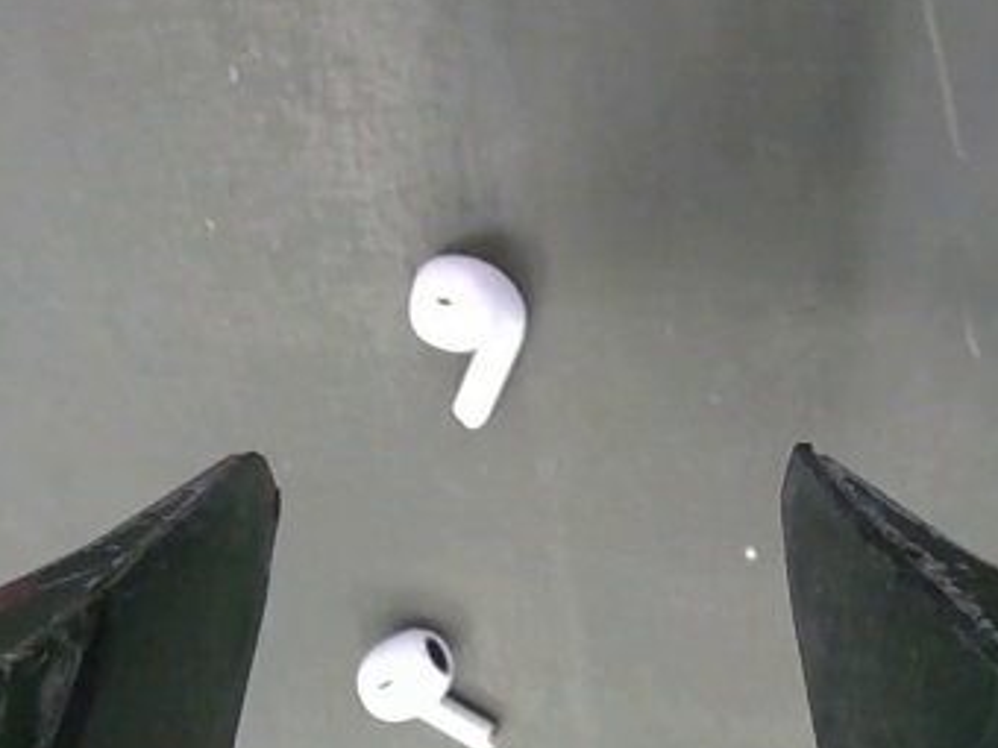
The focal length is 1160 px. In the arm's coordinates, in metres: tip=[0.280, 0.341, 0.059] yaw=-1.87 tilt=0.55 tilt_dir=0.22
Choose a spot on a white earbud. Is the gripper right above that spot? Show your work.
White earbud: pixel (462, 303)
Spot straight below the gripper: (608, 343)
Offset right in the picture ≈ -0.022 m
Offset up in the picture ≈ 0.008 m
Picture right, in the arm's axes = (cos(yaw), sin(yaw)) = (cos(-1.87), sin(-1.87)) = (-0.295, -0.956)
Picture up, in the arm's axes = (-sin(yaw), cos(yaw)) = (0.956, -0.295)
Move = offset right · picture right + offset up · picture up = -0.022 · (-0.295, -0.956) + 0.008 · (0.956, -0.295) = (0.014, 0.019) m
Target = tip + move = (0.280, 0.341) + (0.014, 0.019) = (0.294, 0.360) m
Length of the move = √(0.014² + 0.019²) = 0.024 m
Lined up (within 0.02 m)? 0.024 ≥ 0.02, so no
